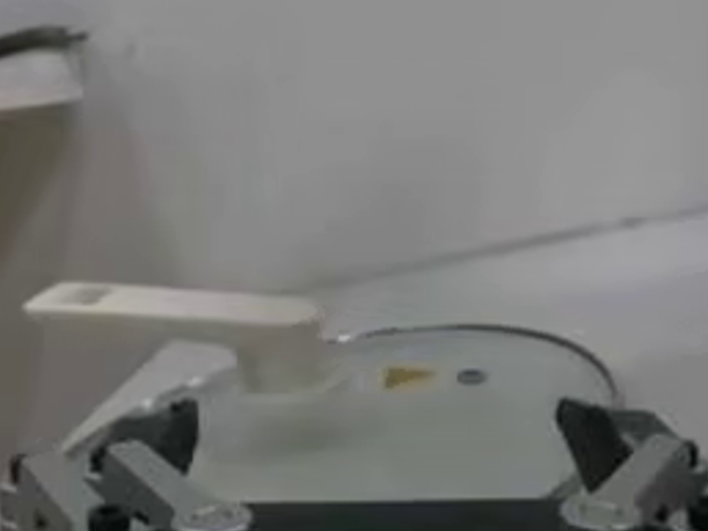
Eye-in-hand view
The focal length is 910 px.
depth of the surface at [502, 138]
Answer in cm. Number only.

72.0

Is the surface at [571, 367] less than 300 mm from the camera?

no

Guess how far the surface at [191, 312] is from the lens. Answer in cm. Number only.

42.7

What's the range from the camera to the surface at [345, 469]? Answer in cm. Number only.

38.9

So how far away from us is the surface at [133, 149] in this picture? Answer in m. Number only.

0.773

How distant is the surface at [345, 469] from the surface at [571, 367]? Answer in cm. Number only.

12.3

